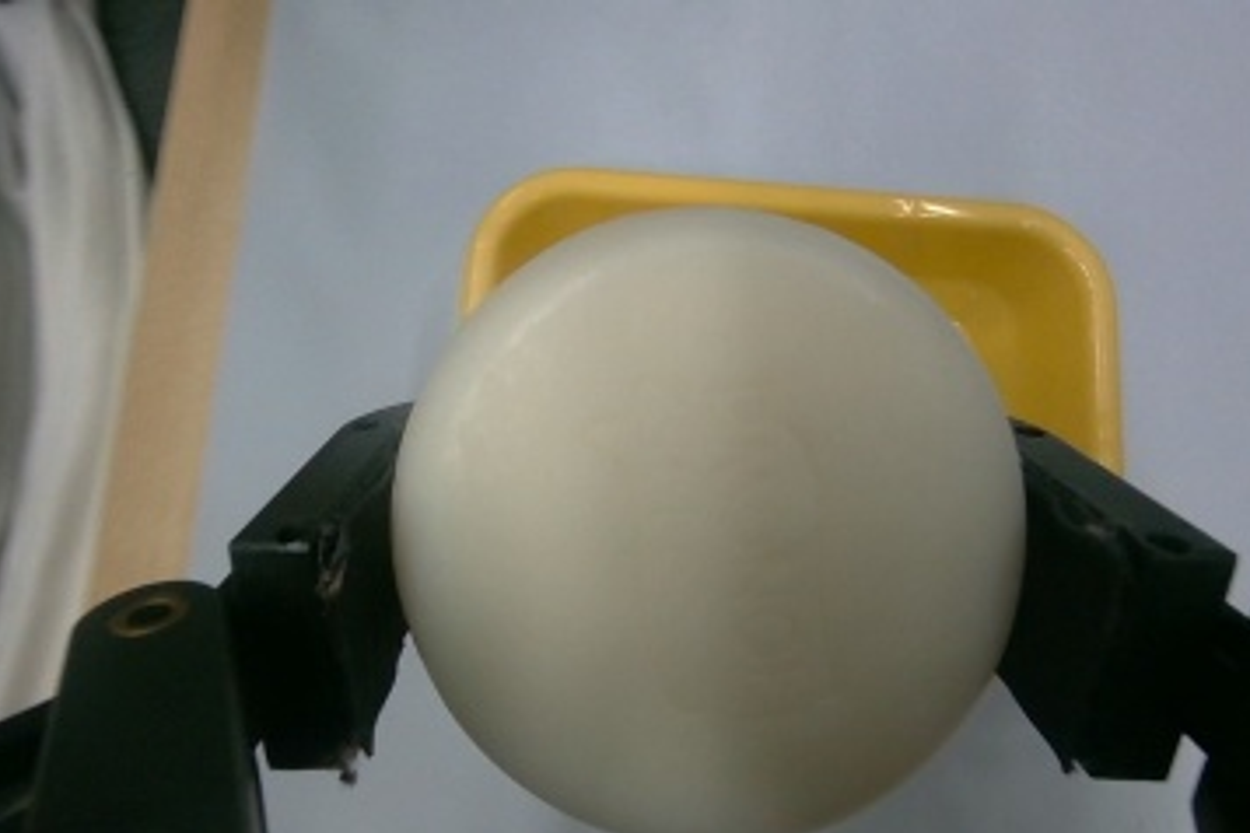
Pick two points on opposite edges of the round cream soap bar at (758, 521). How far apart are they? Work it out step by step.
Physical size ≈ 6.2 cm
Opposite edges: (397, 521), (1020, 521)
Apparent size = 1020 - 397 = 623 px
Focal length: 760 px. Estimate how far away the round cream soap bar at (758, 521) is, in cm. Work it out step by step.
Distance from the camera = focal length · physical size / apparent size = 760 · 6.2 / 623 = 7.6 cm
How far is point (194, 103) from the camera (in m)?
0.210
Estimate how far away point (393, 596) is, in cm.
8.1
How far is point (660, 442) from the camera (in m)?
0.070
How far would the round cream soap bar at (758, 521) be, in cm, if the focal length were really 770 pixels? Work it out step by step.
Distance from the camera = focal length · physical size / apparent size = 770 · 6.2 / 623 = 7.7 cm
